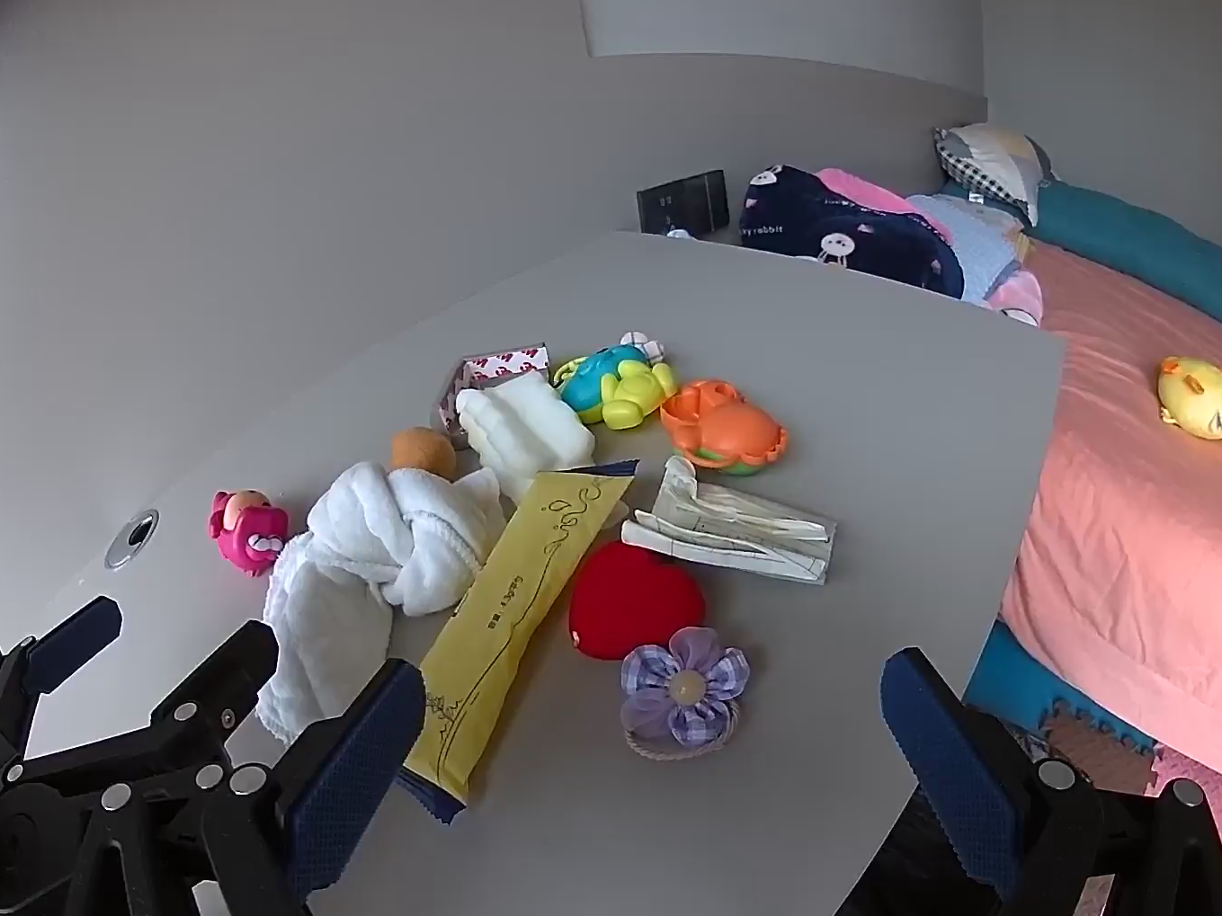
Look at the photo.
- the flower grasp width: 3.8 centimetres.
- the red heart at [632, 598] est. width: 4.4 centimetres.
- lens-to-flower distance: 16.7 centimetres.
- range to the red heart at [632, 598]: 18.5 centimetres.
